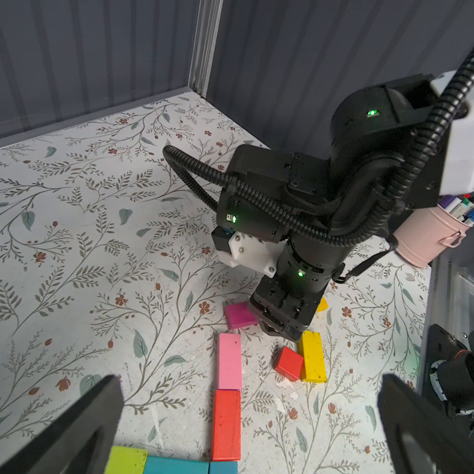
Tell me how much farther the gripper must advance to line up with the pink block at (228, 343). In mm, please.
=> 179 mm
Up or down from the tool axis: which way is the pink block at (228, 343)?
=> down
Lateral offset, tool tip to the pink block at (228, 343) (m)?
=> left 0.024 m
